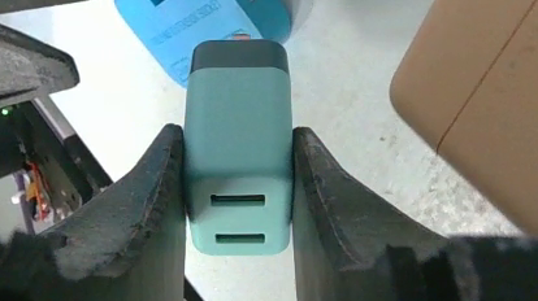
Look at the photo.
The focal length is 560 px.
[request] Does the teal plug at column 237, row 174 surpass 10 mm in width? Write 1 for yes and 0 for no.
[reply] 1
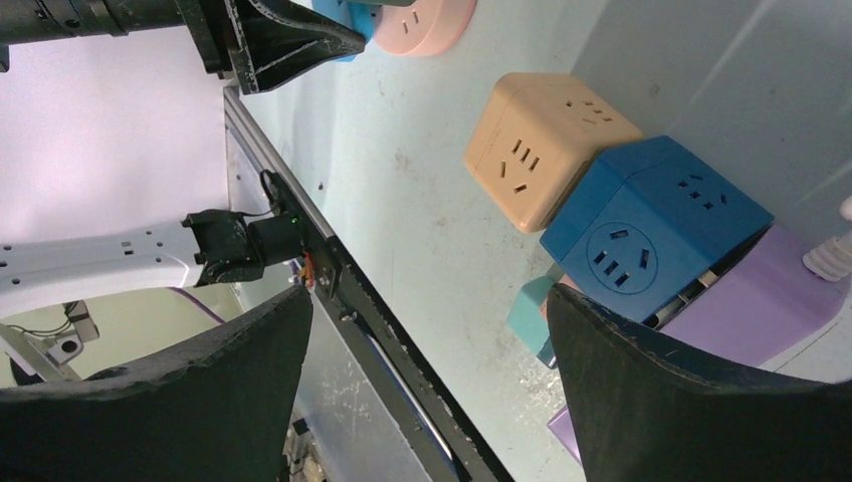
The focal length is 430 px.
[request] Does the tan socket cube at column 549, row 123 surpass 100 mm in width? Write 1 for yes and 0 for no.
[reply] 0
